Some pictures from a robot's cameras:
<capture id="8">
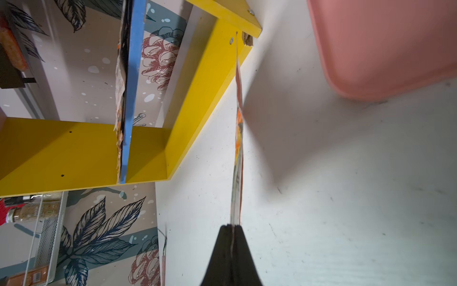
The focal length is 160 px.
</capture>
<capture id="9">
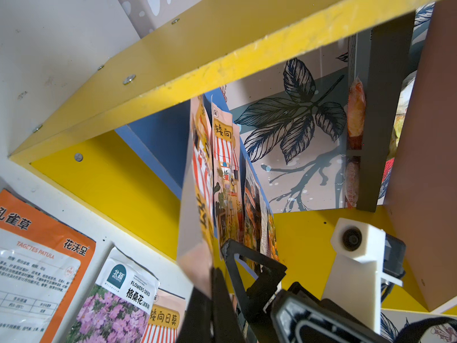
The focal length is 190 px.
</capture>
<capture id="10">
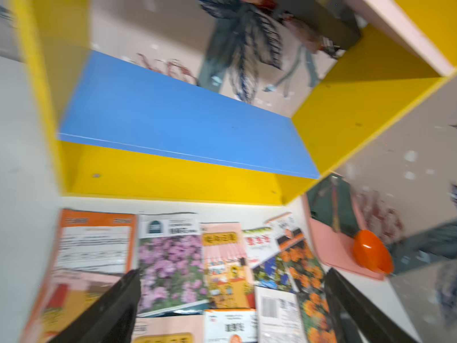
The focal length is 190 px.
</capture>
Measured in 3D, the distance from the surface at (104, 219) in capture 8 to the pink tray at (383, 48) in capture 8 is 0.948 m.
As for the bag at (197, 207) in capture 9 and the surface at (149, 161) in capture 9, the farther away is the surface at (149, 161) in capture 9.
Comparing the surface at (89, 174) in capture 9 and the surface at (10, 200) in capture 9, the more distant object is the surface at (89, 174) in capture 9.
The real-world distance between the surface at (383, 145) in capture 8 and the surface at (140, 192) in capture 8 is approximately 0.913 m.
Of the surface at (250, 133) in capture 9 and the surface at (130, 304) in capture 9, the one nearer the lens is the surface at (130, 304) in capture 9.
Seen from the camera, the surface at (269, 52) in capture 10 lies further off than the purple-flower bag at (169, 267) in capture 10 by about 0.239 m.
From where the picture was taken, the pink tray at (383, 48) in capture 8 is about 0.110 m away.
